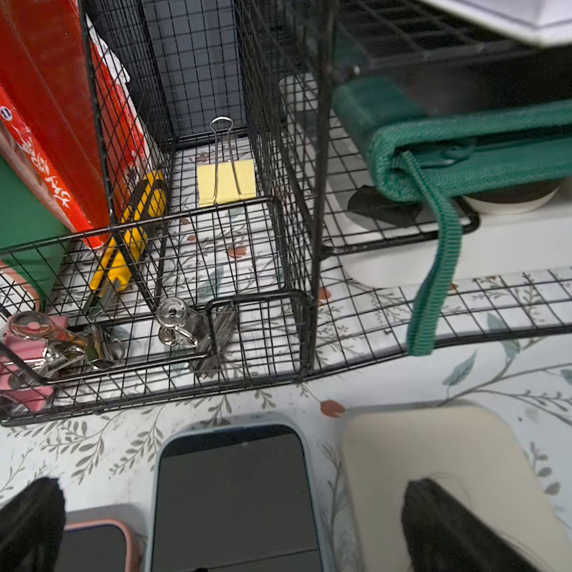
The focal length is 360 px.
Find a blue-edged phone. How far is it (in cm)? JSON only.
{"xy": [233, 510], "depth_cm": 16.0}
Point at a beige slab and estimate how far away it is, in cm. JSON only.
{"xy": [450, 454], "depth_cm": 16.6}
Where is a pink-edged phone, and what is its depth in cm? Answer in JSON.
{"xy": [94, 566], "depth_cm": 15.3}
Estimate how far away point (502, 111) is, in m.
0.13
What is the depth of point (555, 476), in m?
0.16
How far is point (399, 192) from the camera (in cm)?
14.2
